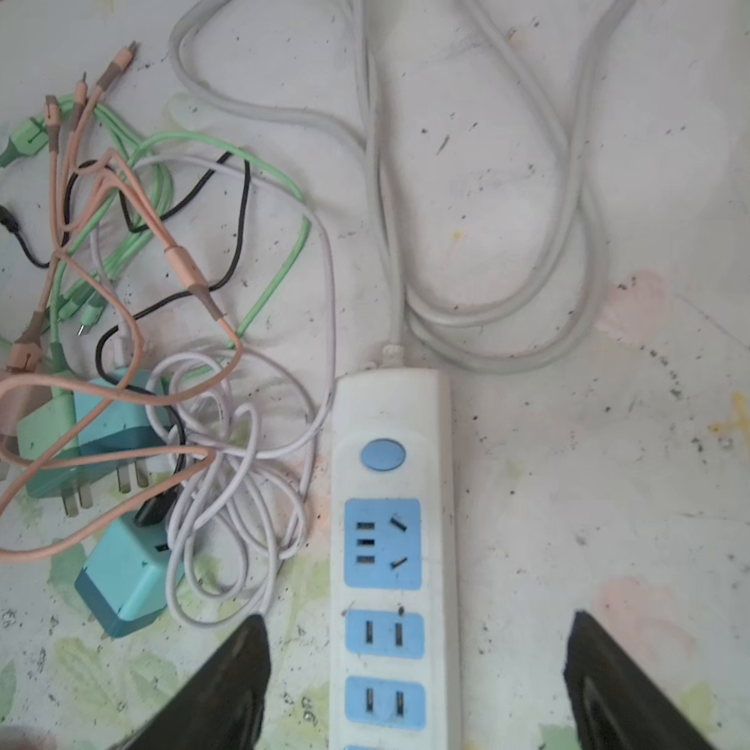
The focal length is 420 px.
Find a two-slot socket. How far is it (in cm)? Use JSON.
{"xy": [384, 633], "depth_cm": 17.0}
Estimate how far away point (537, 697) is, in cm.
17.8
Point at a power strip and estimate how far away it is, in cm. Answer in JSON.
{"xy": [392, 416], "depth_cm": 18.1}
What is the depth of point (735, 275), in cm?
18.0
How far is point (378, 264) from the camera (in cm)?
22.7
